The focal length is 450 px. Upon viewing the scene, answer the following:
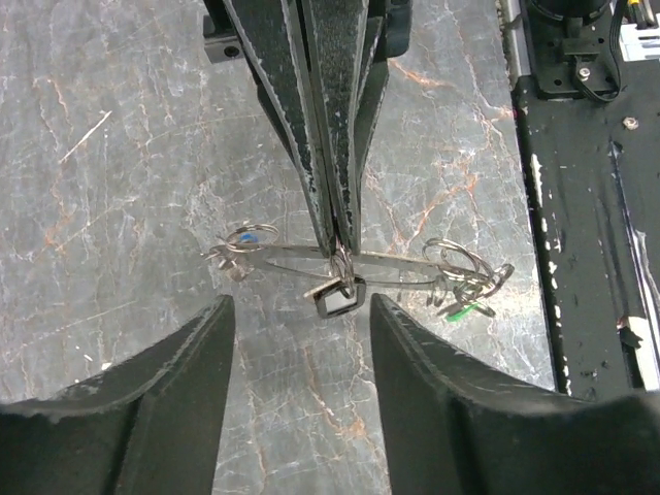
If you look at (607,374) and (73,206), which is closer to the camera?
(607,374)

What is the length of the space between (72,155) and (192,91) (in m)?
0.13

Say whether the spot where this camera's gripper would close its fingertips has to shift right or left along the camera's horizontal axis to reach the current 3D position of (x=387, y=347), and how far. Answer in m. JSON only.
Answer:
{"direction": "right", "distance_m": 0.024}

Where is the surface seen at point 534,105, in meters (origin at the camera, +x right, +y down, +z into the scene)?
(0.171, -0.119, 0.382)

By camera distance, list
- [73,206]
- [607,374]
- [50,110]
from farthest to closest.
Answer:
[50,110] → [73,206] → [607,374]

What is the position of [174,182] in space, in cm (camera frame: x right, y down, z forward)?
(-13.7, -5.8, 38.6)

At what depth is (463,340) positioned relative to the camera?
32.5 centimetres

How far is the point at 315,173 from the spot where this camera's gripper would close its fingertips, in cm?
4.4

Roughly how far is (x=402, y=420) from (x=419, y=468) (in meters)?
0.01

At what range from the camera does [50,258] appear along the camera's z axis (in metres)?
0.37

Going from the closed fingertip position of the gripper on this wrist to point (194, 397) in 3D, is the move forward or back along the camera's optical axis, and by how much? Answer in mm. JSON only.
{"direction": "back", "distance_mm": 58}

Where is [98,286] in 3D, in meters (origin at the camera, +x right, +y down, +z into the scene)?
(-0.193, 0.032, 0.360)

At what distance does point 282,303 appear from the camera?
34.3cm

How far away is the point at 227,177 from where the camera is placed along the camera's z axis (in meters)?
0.38

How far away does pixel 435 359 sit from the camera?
0.299 ft

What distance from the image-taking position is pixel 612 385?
12.14 inches

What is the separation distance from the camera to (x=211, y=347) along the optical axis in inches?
4.25

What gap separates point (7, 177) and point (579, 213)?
499 mm

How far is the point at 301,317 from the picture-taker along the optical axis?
33.9 cm

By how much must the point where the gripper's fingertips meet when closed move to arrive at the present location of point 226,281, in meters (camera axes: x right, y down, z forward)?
(-0.073, 0.008, 0.204)

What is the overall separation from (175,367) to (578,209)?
34.8 centimetres

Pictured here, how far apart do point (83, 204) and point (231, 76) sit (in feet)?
0.59

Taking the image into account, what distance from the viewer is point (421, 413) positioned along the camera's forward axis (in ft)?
0.27

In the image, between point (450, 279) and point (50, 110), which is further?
point (50, 110)

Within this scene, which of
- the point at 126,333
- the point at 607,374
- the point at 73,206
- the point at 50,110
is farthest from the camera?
the point at 50,110
